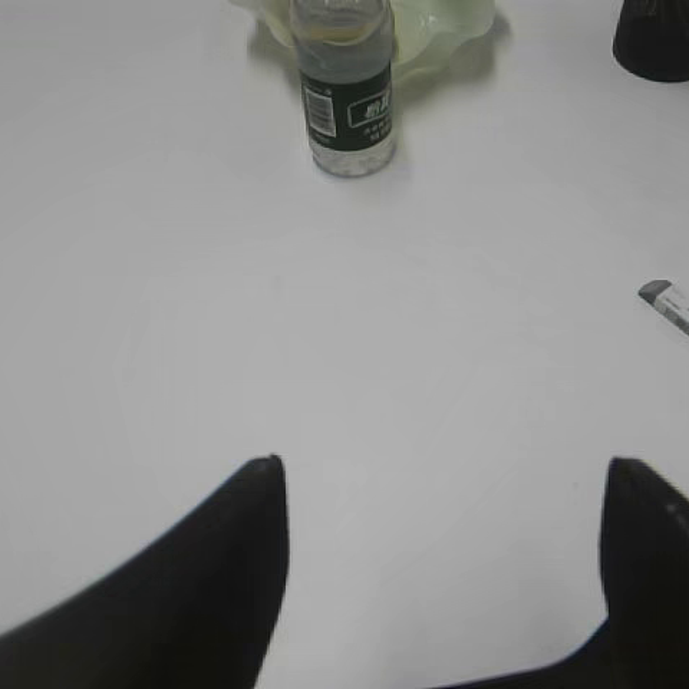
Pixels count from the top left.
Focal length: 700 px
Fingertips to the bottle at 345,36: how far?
The fingertips are 35.0 cm from the bottle at 345,36.
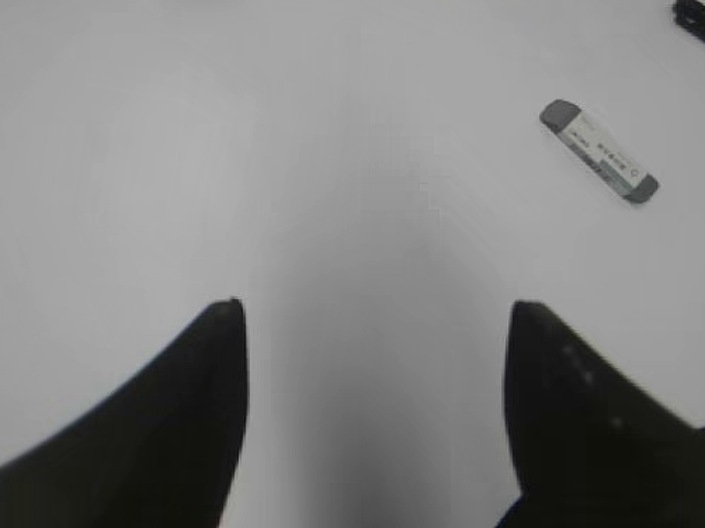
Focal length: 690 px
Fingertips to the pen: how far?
The fingertips are 31.8 cm from the pen.
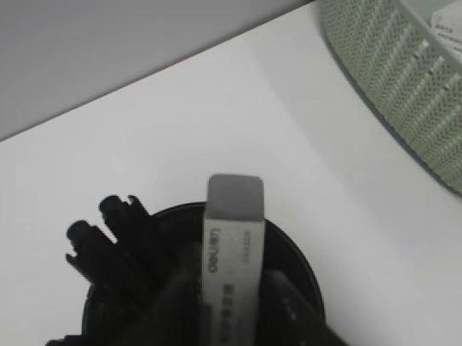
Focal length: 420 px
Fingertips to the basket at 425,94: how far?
The fingertips are 17.1 cm from the basket.
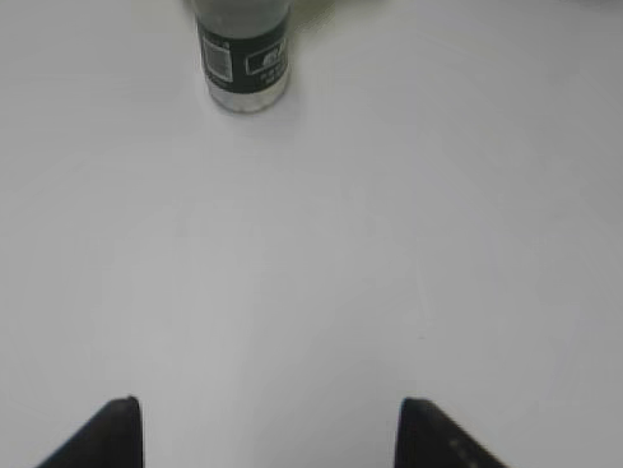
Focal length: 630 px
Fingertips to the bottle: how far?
The fingertips are 30.6 cm from the bottle.
